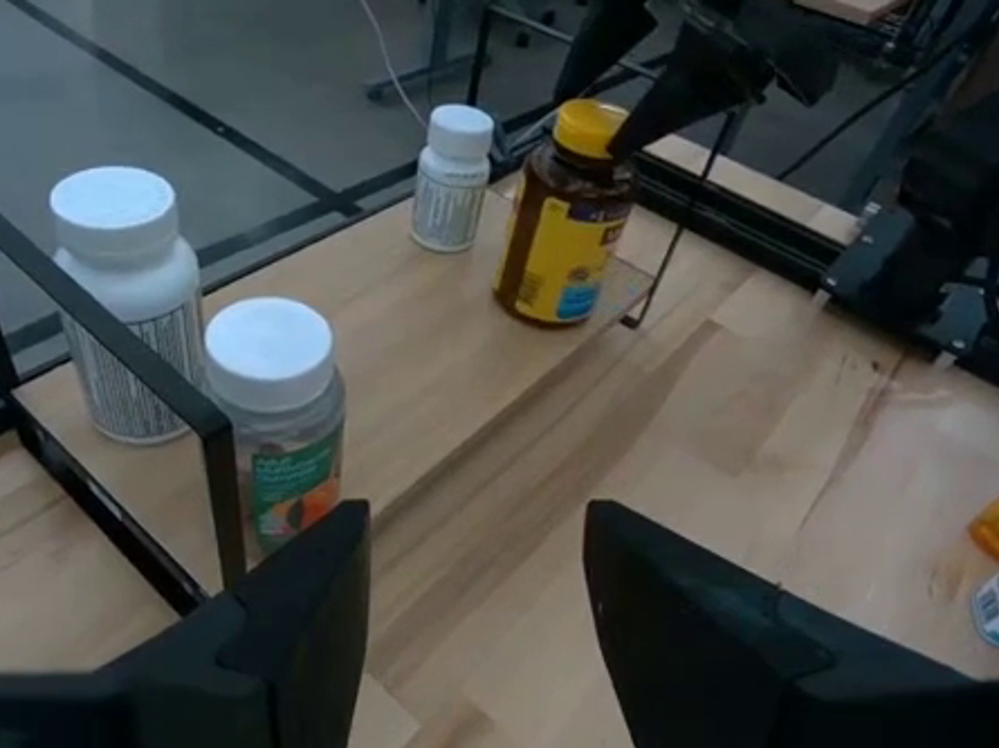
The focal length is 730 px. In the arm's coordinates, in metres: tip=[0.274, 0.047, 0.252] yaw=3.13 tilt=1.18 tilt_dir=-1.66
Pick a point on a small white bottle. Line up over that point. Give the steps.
Small white bottle: at (452, 174)
Where the gripper would land: below the picture
Gap right in the picture: about 0.037 m
Gap up in the picture: about 0.409 m
Picture right, in the arm's axes = (cos(yaw), sin(yaw)) = (cos(3.13), sin(3.13)) = (-1.000, 0.012)
Picture up, in the arm's axes = (-sin(yaw), cos(yaw)) = (-0.012, -1.000)
Move = gap right * picture right + gap up * picture up = 0.037 * (-1.000, 0.012) + 0.409 * (-0.012, -1.000) = (-0.042, -0.409) m
Target = tip + move = (0.274, 0.047) + (-0.042, -0.409) = (0.232, -0.362) m
Length of the move = sqrt((-0.042)^2 + (-0.409)^2) = 0.411 m
Lined up before the move (within 0.02 m)? 0.411 >= 0.02, so no
